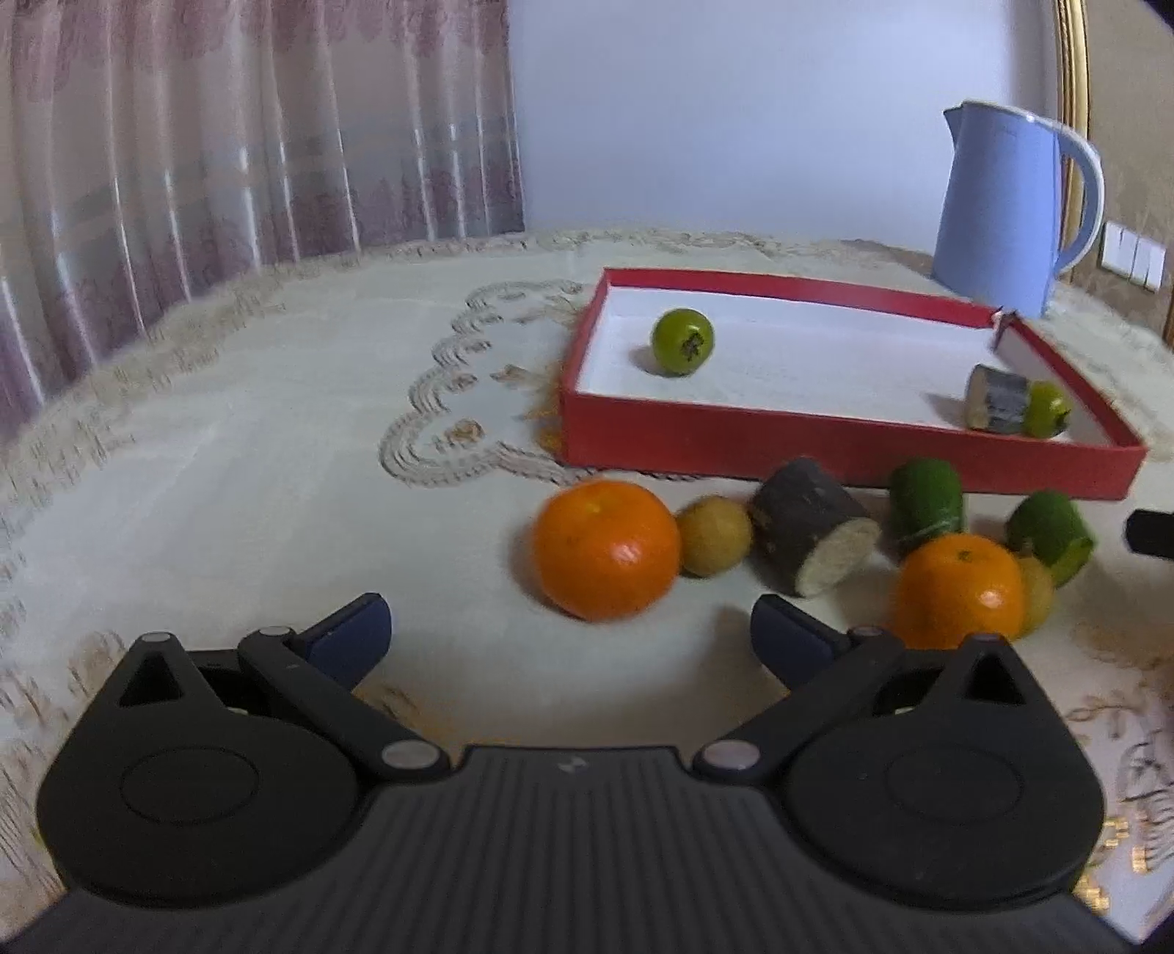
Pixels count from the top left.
6 cm: is the green round fruit at <682, 340> wider than that?
no
How far is the green round fruit at <682, 340> located from the blue kettle at <1006, 213>? Answer in a sentence.
Measured in 3D, the distance from the green round fruit at <682, 340> to the blue kettle at <1006, 213> is 46.0 cm.
Need the closer of the green round fruit at <682, 340> and the small yellow-brown fruit at <714, 533> to the camera. Answer in a sentence.
Between the green round fruit at <682, 340> and the small yellow-brown fruit at <714, 533>, the lens is nearest to the small yellow-brown fruit.
